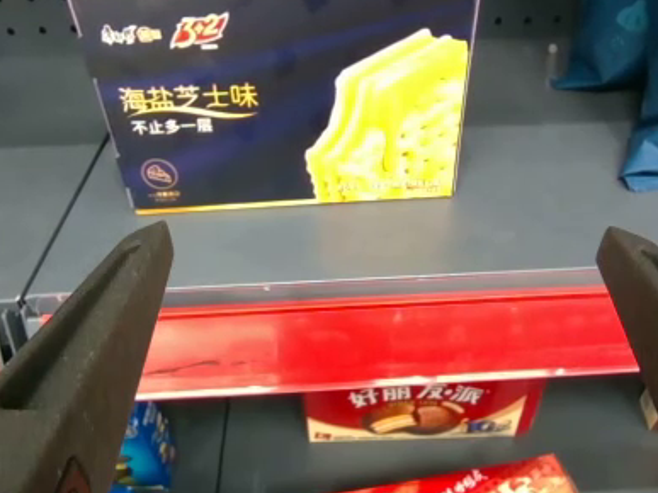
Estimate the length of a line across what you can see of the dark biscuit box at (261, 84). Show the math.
Actual size ≈ 16.9 cm
Edges: (99, 93), (467, 73)
Apparent size = √((467 - 99)² + (93 - 73)²) = 369 px
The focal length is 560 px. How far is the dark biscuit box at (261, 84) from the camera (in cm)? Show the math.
Depth = focal length × actual size / apparent size = 560 × 16.9 / 369 = 25.6 cm
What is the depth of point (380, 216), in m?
0.28
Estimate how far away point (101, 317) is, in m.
0.09
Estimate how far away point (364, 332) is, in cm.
24.2
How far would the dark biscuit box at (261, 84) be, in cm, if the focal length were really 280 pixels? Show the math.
Depth = focal length × actual size / apparent size = 280 × 16.9 / 369 = 12.8 cm
